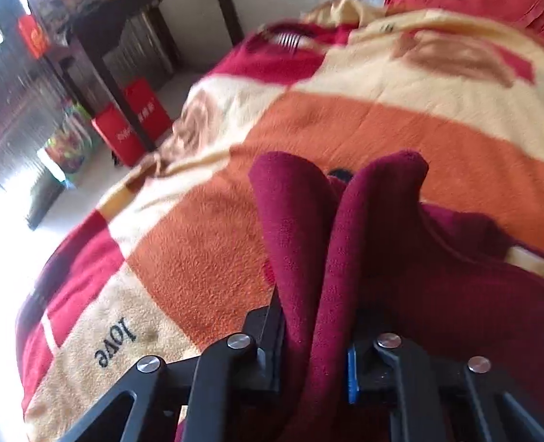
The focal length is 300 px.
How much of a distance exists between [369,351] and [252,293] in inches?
5.39

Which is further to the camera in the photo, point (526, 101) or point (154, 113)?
point (154, 113)

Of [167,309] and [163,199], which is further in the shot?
[163,199]

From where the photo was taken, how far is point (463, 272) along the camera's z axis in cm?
11.3

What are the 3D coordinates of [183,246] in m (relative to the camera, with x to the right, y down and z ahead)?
(-0.072, 0.021, 0.233)

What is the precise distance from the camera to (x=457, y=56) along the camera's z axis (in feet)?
0.682

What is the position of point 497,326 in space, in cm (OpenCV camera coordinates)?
(9.9, 5.0, 9.8)

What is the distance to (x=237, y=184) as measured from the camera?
244 millimetres

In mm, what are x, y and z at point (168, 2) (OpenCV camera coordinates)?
(-760, -1424, 1497)

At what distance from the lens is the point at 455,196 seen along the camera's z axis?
161 millimetres

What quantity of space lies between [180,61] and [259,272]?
229.2 centimetres

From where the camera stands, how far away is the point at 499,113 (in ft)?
0.548

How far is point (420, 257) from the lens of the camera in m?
0.116

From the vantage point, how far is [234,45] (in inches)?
59.79

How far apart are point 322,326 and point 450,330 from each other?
66 millimetres

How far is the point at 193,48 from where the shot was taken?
5.814ft

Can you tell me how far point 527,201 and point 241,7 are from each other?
5.473 ft

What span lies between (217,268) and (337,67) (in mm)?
238

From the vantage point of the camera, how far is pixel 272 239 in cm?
10.0

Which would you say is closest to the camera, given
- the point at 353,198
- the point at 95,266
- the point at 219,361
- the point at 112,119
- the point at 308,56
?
the point at 219,361

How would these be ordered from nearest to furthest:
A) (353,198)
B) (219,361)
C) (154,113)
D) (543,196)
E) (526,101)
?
(219,361) → (353,198) → (543,196) → (526,101) → (154,113)

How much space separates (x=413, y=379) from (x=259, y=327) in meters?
0.048

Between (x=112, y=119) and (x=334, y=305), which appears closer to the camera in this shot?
(x=334, y=305)
